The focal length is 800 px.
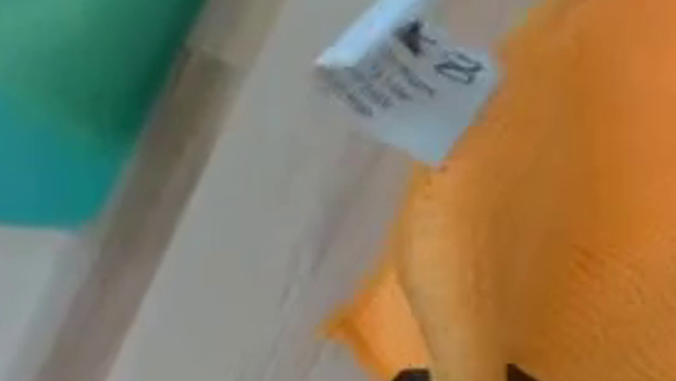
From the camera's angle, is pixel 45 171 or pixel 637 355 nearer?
pixel 637 355

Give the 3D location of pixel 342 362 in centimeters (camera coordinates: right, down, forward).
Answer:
(0.1, 4.5, 20.7)

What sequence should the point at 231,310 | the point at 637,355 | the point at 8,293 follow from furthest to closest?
the point at 8,293 > the point at 231,310 > the point at 637,355

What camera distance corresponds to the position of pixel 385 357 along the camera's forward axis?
198mm

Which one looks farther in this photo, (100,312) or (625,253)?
(100,312)

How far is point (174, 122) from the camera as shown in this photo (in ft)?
0.856

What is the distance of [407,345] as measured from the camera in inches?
7.65

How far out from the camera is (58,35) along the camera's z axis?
0.759 ft

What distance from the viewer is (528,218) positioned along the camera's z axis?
0.141 metres

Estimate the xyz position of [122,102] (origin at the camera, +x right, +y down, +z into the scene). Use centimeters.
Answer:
(-6.6, -2.6, 25.4)

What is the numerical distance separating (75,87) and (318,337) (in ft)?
0.335

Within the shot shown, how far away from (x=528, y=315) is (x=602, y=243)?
0.067ft

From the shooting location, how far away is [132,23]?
244 millimetres

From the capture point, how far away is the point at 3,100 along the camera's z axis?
0.234 metres

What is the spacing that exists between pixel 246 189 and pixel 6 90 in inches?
2.84

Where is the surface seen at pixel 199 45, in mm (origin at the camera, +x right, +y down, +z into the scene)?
(-44, -45, 263)

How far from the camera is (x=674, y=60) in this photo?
0.160 m

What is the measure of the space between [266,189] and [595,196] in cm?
10.8

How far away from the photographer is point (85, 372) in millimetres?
255

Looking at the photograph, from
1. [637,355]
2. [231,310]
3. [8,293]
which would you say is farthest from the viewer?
[8,293]

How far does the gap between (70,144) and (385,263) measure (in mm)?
108

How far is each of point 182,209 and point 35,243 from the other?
0.217 feet

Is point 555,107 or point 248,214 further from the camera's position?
point 248,214
